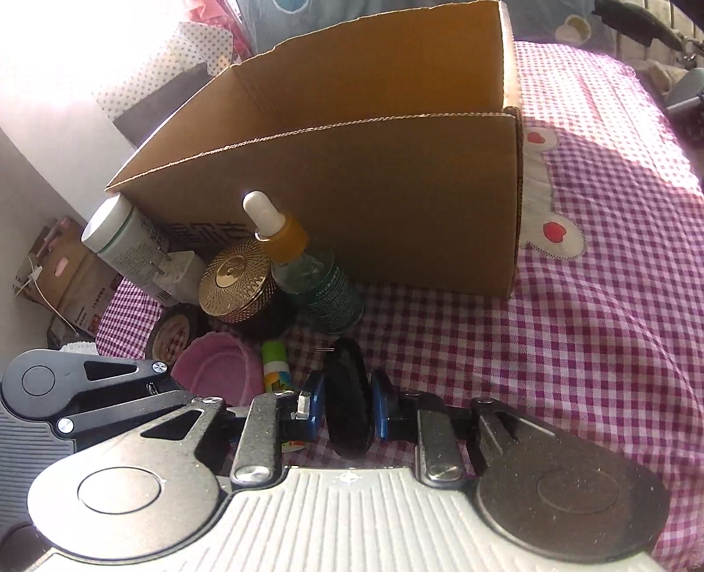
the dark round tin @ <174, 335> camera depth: 22.2 cm.
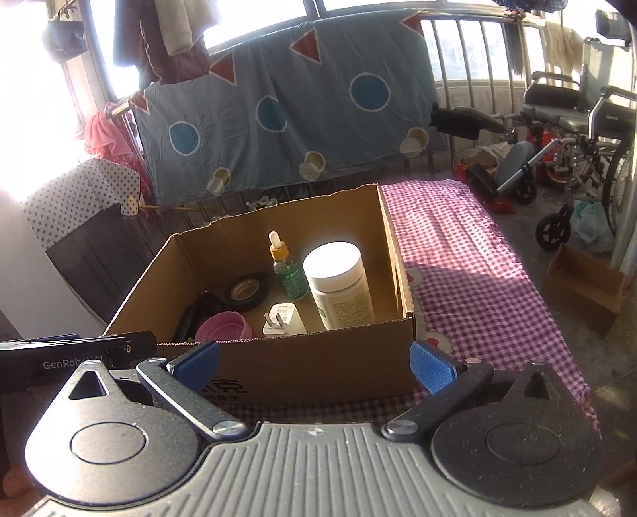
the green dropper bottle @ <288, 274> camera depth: 34.5 cm.
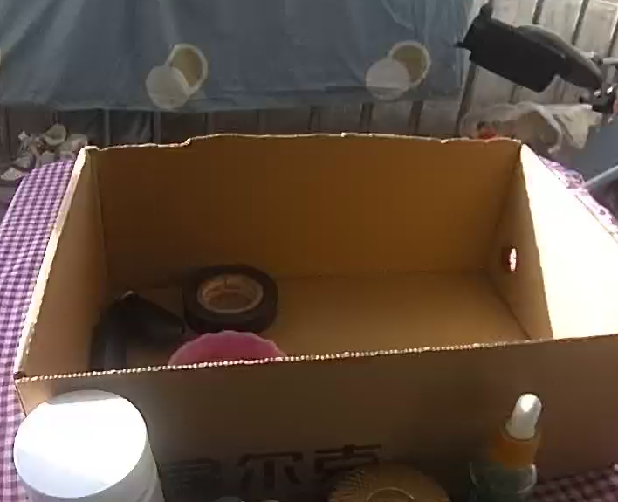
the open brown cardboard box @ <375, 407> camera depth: 25.6 cm.
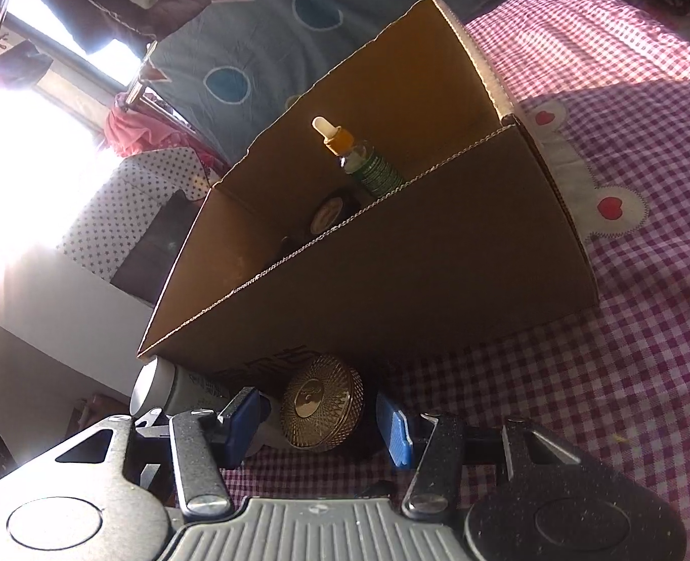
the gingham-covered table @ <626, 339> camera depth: 12.8 cm.
